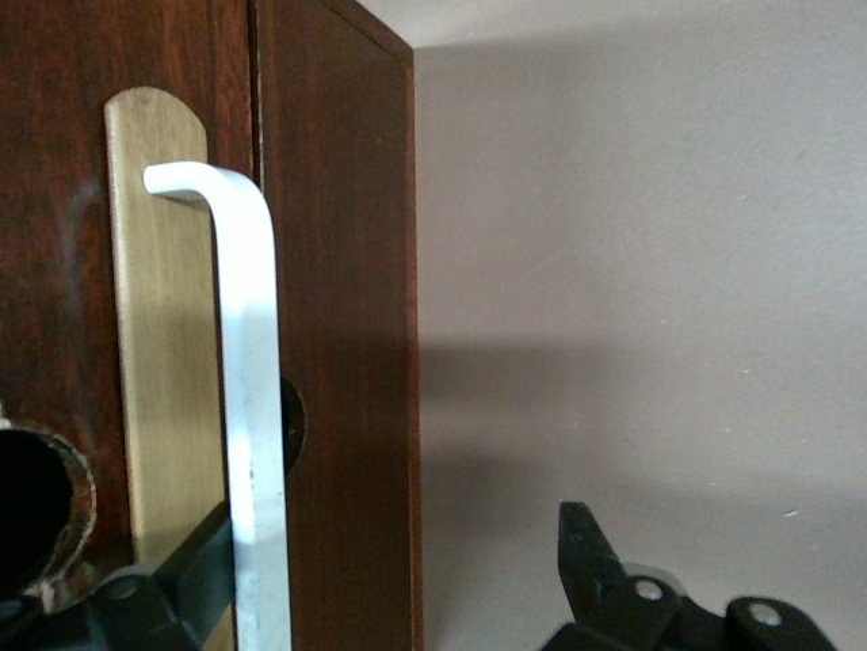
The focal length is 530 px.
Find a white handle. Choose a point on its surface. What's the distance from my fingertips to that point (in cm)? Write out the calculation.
Where the fingertips would meet: pixel (404, 530), depth ≈ 16.4 cm
White handle: pixel (239, 209), depth ≈ 12.4 cm
Ahead = object depth − fingertip depth = 12.4 − 16.4 = -4.0 cm
Right of the fingertips ≈ -3.7 cm
Down from the fingertips ≈ -9.1 cm
Straight-line distance = √(ahead² + right² + down²) = √((-4.0)² + (-3.7)² + (-9.1)²) = 10.6 cm
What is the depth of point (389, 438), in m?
0.263
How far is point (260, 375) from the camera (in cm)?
12.8
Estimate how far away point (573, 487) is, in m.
0.255
